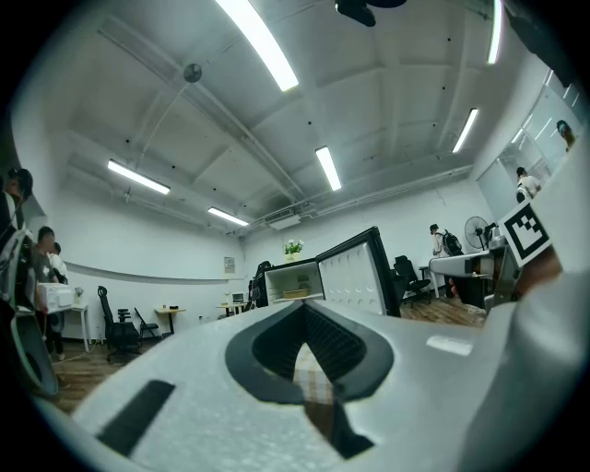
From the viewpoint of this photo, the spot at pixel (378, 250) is 38.9 cm away.
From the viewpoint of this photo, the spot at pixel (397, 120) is 201.7 cm away.
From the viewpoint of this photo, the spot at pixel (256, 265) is 467.2 cm away.
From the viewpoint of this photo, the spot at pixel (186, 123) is 146.4 cm away.
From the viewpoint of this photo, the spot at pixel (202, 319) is 299.9 cm away.
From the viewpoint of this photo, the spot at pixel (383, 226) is 333.9 cm away.
